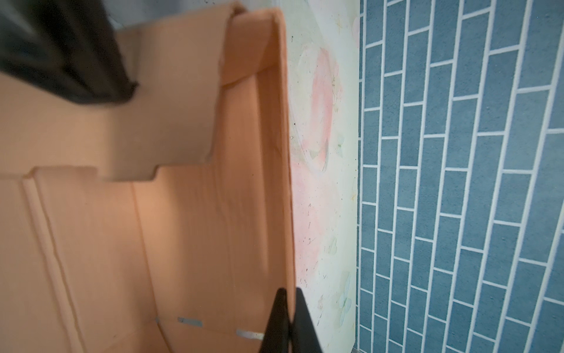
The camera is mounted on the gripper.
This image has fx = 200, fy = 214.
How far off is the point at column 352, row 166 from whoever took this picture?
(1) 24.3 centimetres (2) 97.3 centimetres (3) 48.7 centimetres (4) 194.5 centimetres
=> 3
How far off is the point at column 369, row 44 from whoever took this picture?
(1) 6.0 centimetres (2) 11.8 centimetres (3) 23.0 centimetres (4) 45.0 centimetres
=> 4
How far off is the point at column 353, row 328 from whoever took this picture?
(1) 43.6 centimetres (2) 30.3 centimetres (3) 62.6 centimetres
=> 3
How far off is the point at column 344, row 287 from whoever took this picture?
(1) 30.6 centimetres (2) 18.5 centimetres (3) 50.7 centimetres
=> 3
